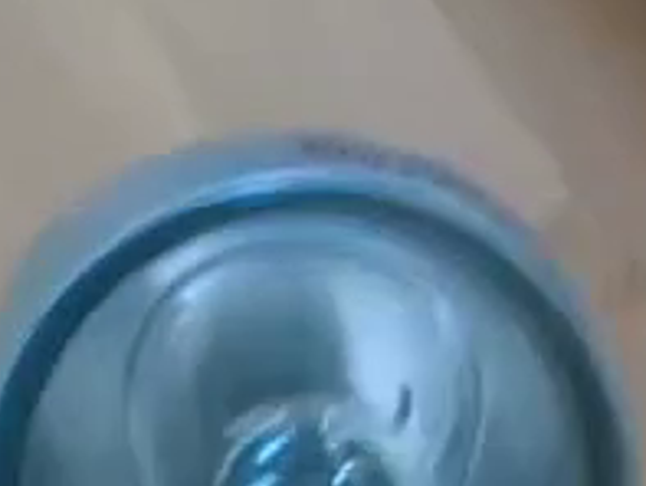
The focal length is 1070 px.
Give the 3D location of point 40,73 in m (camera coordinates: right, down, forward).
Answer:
(-0.056, -0.033, 0.208)

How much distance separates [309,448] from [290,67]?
12.6 cm

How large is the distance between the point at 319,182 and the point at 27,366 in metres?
0.029

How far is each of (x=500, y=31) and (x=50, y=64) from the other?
0.088m

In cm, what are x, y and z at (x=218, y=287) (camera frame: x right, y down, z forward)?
(-0.9, 0.4, 9.0)

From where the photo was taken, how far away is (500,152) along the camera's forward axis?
0.704ft

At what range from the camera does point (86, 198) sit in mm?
207

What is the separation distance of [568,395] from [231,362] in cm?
3.2

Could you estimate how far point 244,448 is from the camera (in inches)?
3.78

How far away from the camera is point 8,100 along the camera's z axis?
20.7 cm

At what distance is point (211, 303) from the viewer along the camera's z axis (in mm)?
91

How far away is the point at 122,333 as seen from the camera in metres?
0.090

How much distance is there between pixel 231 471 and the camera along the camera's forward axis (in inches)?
3.79

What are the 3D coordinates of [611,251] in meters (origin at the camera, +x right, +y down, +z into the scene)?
(0.056, 0.002, 0.216)

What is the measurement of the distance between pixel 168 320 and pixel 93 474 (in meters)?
0.016

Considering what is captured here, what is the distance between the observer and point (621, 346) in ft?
0.709

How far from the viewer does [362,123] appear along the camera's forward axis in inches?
8.36

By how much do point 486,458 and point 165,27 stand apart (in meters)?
0.133
